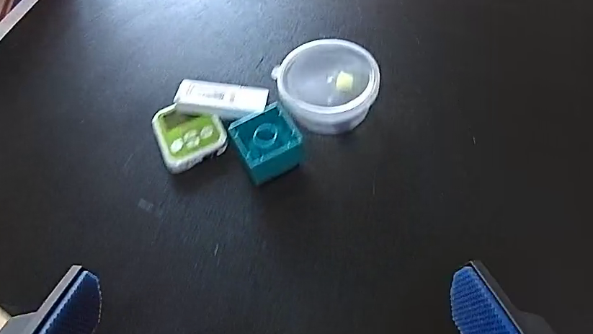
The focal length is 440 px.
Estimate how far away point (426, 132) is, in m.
0.25
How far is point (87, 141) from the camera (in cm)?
28.9
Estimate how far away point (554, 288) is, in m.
0.18
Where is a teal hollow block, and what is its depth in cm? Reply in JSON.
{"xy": [266, 141], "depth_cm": 23.9}
